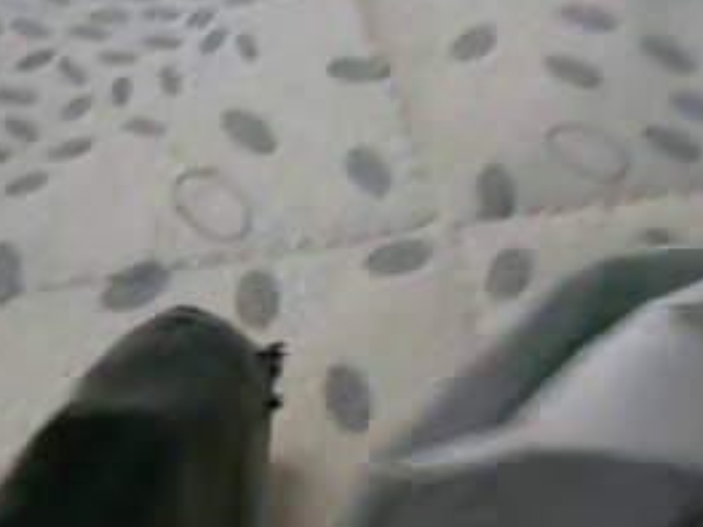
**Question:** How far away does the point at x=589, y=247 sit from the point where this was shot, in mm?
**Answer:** 133 mm

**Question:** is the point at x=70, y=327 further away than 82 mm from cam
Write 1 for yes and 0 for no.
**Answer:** 1

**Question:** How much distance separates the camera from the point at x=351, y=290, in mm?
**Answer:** 127 mm

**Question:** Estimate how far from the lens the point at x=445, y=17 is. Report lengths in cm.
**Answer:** 15.6 cm

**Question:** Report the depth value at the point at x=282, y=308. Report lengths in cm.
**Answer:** 12.5 cm

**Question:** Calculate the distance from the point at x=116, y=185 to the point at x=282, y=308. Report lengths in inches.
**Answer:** 1.0 in

